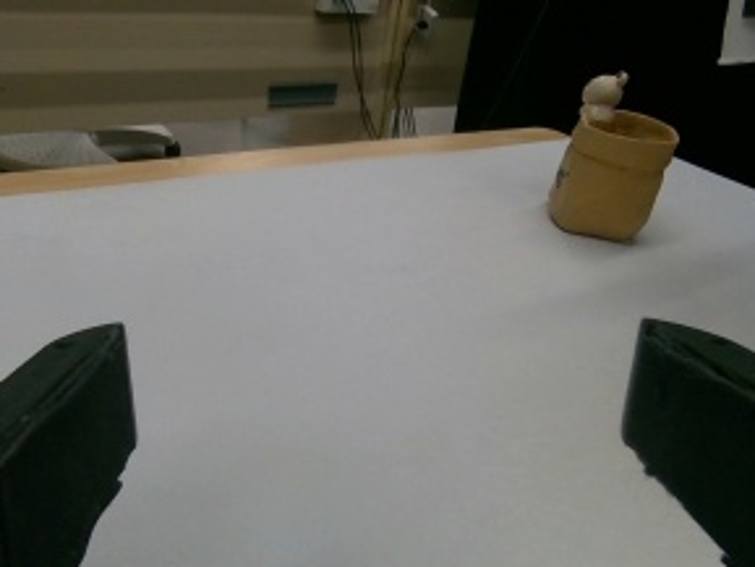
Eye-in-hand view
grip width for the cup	0.06 m.
